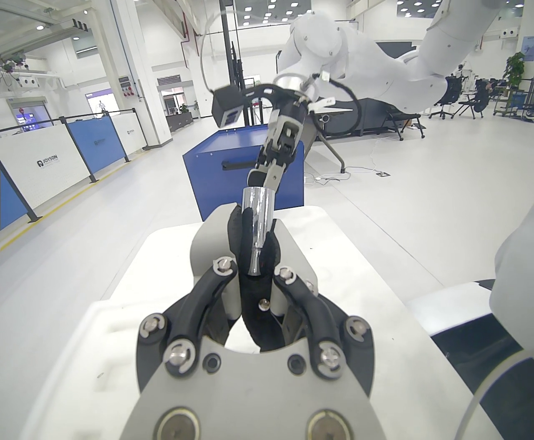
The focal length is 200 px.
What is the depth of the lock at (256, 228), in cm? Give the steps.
Actual span ≈ 5.5 cm
Edge pixels: (254, 275), (259, 186)
Apparent span = √((259 − 254)² + (275 − 186)²) = 89 px
Distance from the camera = focal length × actual span ÷ apparent span = 200 × 5.5 ÷ 89 = 12.4 cm
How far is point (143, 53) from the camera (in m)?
4.609
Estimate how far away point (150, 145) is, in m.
5.716
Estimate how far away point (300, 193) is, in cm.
72.7
